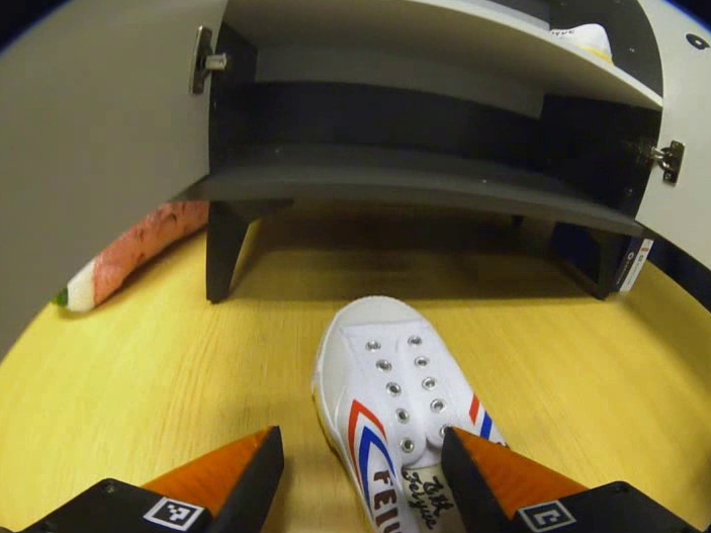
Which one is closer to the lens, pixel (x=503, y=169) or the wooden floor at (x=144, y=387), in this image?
wooden floor at (x=144, y=387)
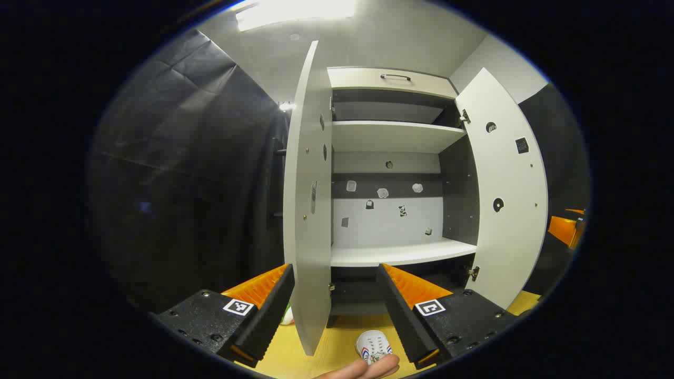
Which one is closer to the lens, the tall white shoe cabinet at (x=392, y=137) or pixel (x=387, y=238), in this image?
tall white shoe cabinet at (x=392, y=137)
